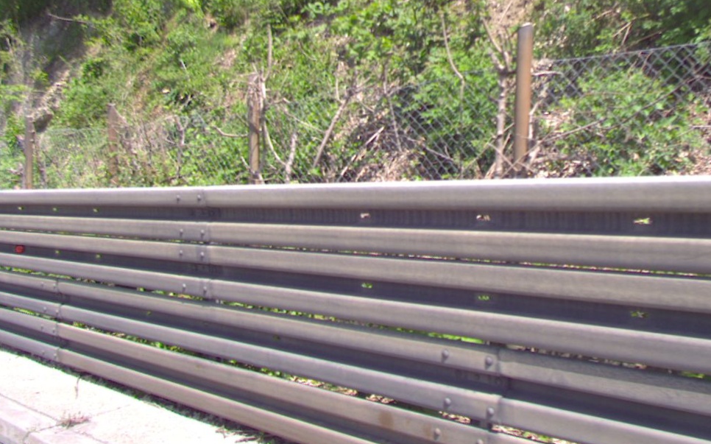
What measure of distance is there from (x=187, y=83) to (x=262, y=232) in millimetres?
7990

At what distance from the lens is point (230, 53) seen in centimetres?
1343

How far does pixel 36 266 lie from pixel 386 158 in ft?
10.1

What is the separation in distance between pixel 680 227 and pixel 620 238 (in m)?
0.20

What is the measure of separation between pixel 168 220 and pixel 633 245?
9.42 ft

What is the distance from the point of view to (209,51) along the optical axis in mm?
14084

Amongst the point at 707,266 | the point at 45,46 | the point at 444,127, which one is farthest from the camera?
the point at 45,46

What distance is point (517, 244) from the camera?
271 centimetres

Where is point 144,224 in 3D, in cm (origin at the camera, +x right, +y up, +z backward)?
(-128, -1, -459)

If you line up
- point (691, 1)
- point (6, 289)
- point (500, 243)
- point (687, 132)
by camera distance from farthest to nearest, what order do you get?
point (6, 289)
point (691, 1)
point (687, 132)
point (500, 243)

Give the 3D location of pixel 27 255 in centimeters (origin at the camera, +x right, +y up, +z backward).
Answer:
(-255, -25, -598)

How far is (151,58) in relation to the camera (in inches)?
639

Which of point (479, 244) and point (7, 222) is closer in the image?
point (479, 244)

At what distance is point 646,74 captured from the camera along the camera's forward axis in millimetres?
6160

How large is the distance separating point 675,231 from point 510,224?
64cm

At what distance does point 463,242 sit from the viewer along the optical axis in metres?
2.88

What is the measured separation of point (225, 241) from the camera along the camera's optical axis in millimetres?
4112

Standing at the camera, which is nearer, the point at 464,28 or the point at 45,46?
the point at 464,28

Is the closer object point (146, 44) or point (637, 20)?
point (637, 20)

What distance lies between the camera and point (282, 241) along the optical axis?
3639mm

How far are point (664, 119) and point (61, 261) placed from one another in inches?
177

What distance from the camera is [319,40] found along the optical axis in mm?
10999

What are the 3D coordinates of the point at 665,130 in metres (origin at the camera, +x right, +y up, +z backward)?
(2.23, 0.64, -5.09)
